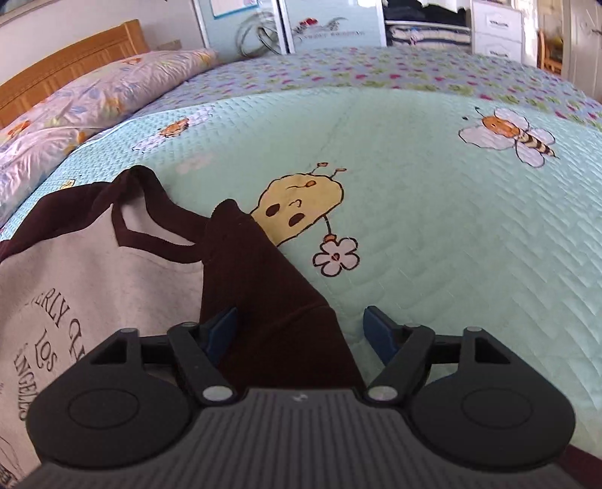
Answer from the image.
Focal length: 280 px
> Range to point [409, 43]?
Approximately 1.468 metres.
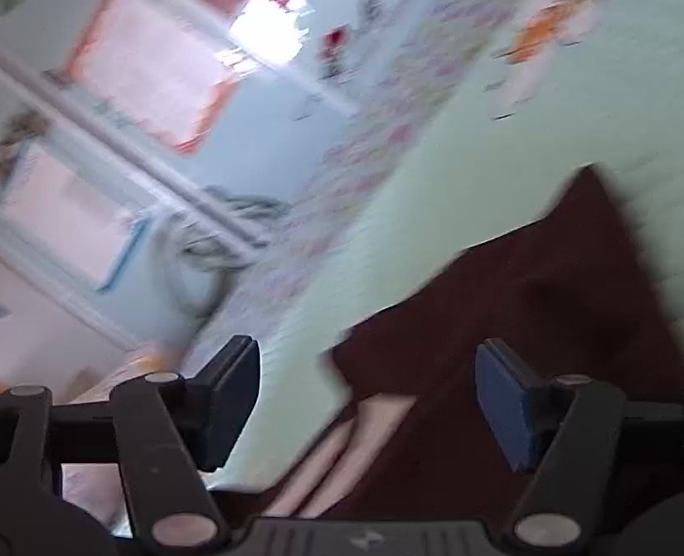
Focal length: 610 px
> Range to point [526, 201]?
Approximately 0.291 metres.
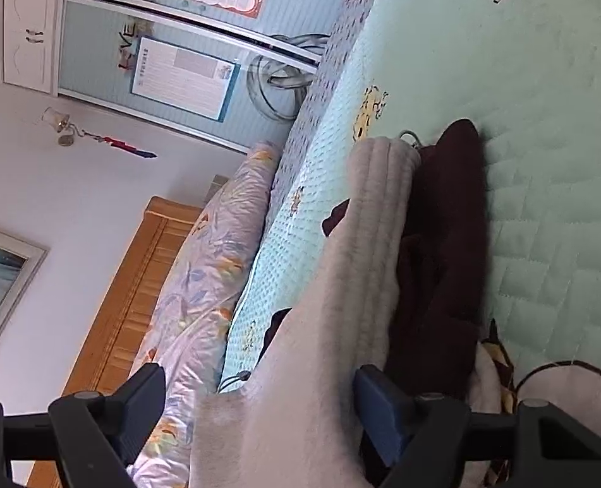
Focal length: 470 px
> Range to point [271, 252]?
Approximately 1.076 metres.
